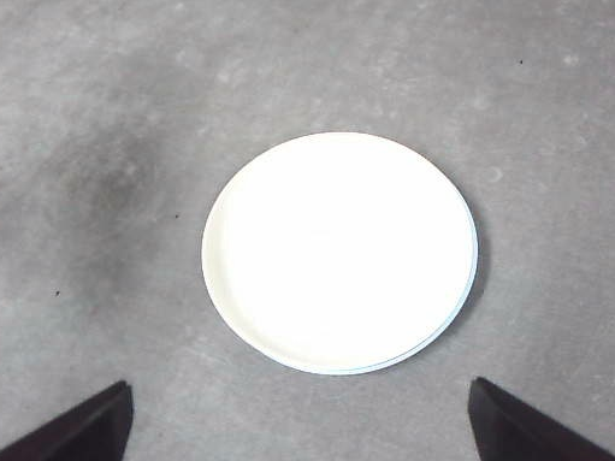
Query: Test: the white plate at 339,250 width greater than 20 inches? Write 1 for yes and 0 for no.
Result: 0
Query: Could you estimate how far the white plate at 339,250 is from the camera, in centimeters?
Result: 43.7
